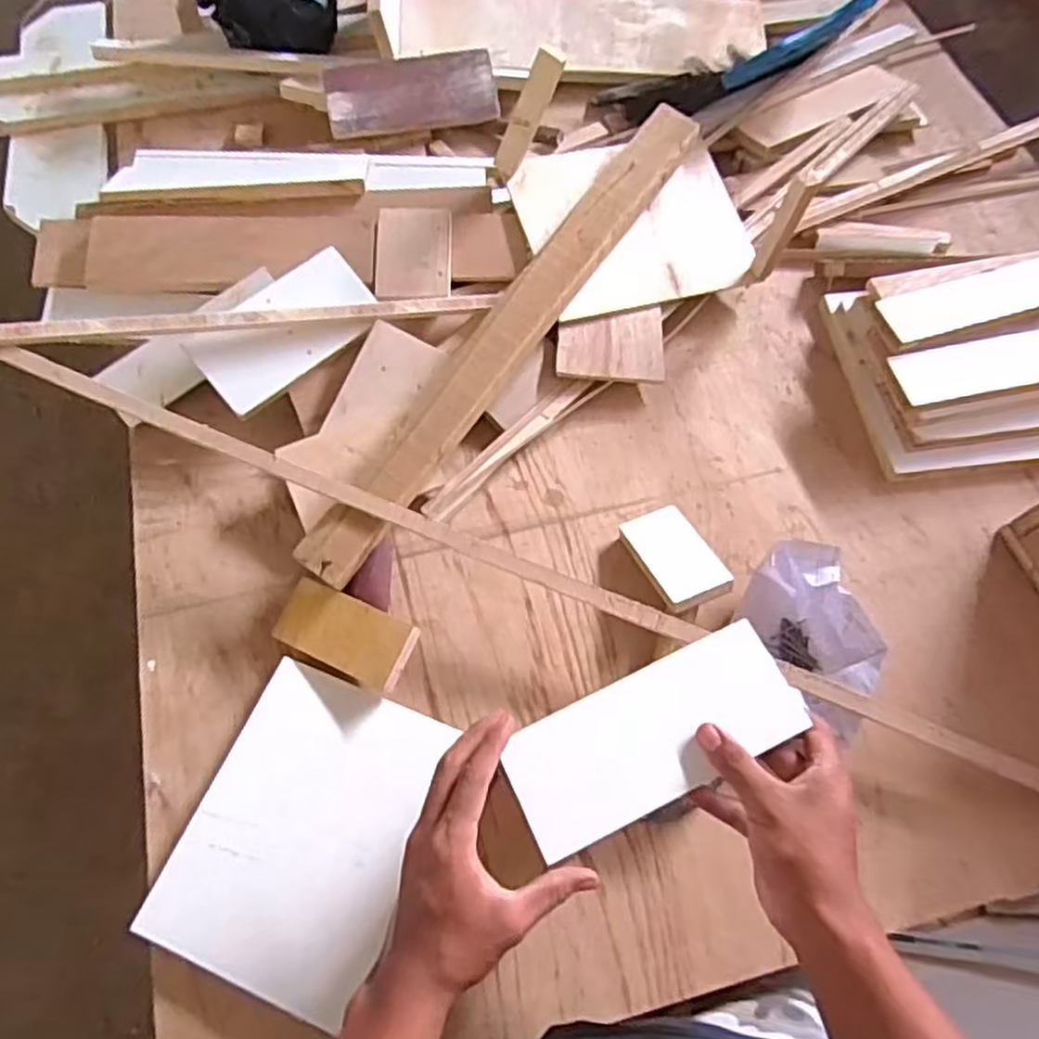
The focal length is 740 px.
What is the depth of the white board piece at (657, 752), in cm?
51.3
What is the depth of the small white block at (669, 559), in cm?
71.9
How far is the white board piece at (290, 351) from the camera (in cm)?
78.2
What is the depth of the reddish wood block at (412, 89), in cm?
96.8
